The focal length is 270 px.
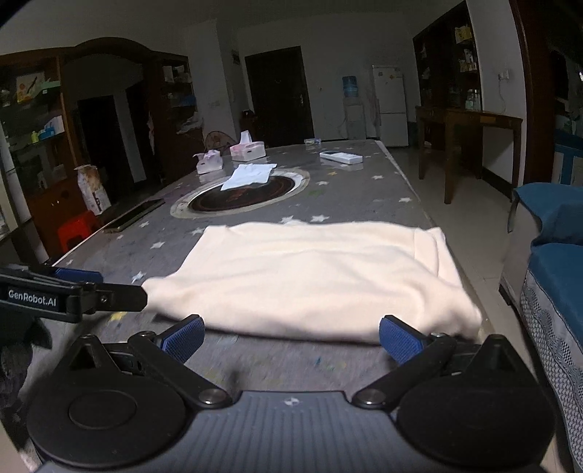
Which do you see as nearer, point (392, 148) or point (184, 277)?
point (184, 277)

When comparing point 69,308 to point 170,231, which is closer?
point 69,308

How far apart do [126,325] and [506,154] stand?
9.121 ft

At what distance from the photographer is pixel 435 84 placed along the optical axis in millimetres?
3123

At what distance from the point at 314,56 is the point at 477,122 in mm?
3467

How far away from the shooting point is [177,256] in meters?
0.34

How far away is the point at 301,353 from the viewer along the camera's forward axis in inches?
7.09

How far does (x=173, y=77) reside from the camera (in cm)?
314.1

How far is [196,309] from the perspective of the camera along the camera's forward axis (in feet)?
0.67

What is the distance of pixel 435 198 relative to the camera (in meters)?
2.06

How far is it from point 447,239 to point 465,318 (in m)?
1.61

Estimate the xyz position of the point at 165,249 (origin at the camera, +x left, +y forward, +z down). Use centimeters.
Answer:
(18.2, 36.5, -0.4)

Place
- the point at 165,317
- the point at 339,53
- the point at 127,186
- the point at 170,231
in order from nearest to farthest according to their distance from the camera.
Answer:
the point at 165,317 → the point at 170,231 → the point at 339,53 → the point at 127,186

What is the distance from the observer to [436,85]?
312.5 cm

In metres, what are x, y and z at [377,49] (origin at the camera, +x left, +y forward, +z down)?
(-1.473, 3.500, -3.466)

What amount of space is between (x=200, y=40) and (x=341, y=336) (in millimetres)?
4728

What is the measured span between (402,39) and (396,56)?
39.8 cm

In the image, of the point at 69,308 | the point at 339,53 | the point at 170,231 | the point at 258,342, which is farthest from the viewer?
the point at 339,53

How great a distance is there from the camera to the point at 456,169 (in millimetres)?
2688

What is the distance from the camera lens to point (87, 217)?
63.38 inches

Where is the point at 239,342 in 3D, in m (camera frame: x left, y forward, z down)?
(0.039, 0.195, 0.069)

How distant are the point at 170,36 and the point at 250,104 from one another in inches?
78.45

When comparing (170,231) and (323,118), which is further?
(323,118)
